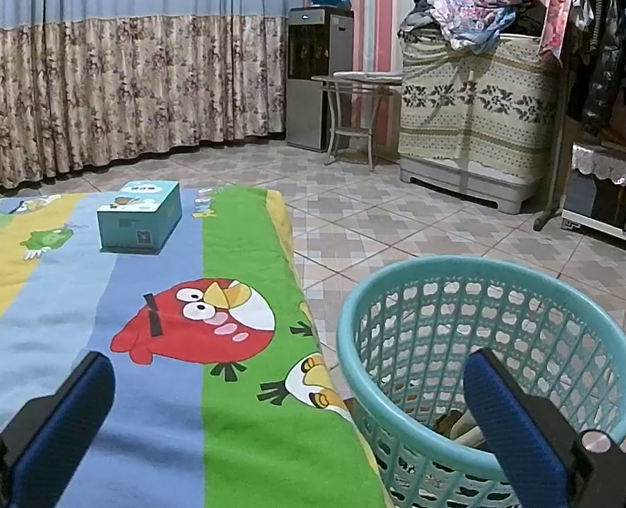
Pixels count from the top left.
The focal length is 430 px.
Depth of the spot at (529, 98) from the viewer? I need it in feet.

5.6 ft

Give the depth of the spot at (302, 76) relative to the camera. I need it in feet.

9.5 ft

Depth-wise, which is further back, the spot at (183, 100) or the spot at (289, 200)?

the spot at (183, 100)

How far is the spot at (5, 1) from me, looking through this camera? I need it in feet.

5.2 ft

